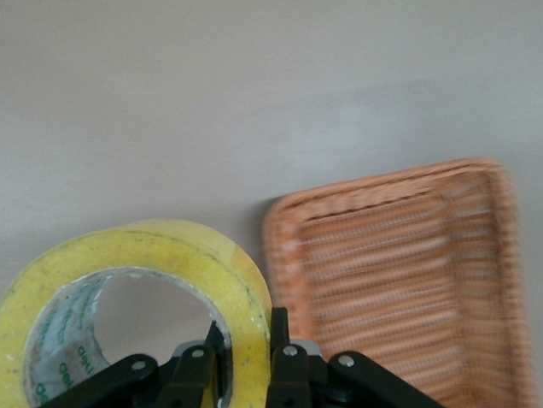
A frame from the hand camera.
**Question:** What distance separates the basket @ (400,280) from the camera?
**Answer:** The camera is 36.6 centimetres from the basket @ (400,280).

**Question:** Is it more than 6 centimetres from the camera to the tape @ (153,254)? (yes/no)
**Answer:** yes

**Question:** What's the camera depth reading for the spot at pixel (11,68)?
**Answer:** Looks like 31.0 centimetres.

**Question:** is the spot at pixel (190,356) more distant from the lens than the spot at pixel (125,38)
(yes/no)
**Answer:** no

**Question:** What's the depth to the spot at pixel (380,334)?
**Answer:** Around 36.7 centimetres.

